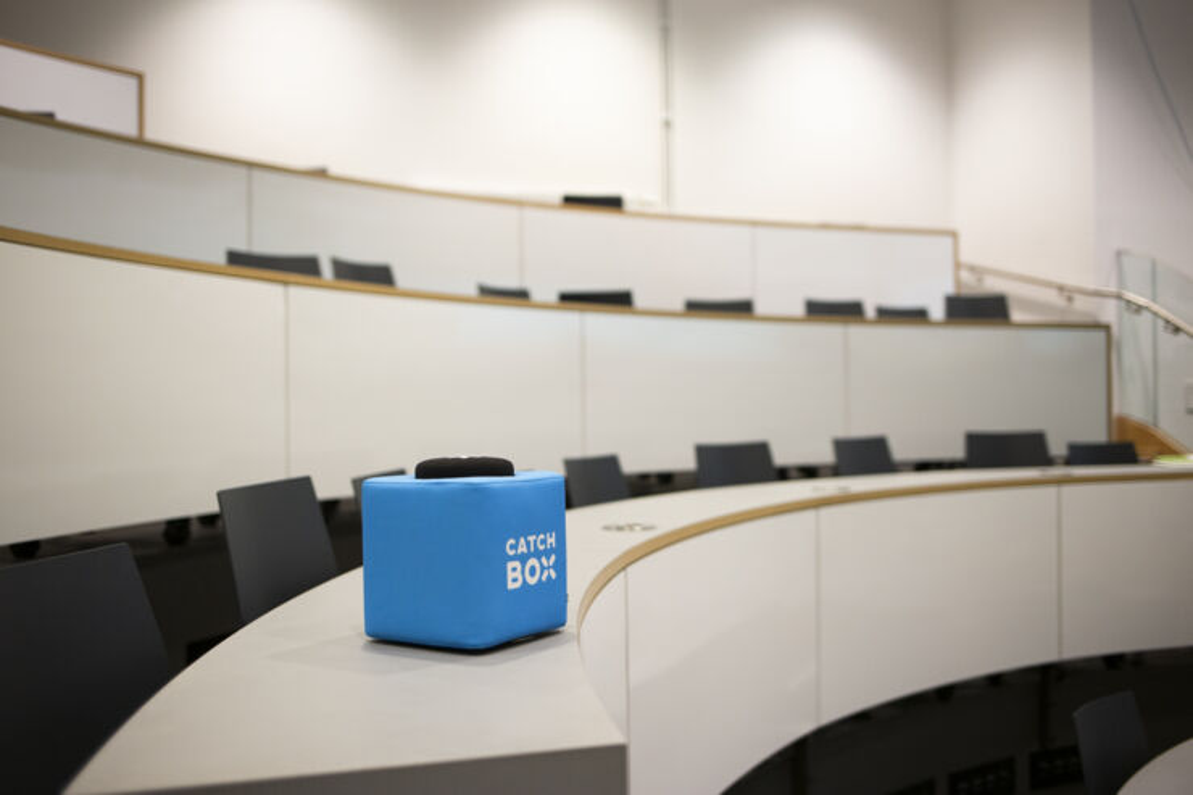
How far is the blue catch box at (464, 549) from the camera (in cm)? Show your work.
Endpoints: (362, 557), (567, 557)
True size ~ 21.7 cm
Apparent size = 567 - 362 = 205 px
Focal length ~ 930 px
Distance = focal length * true size / apparent size = 930 * 21.7 / 205 = 98.4 cm
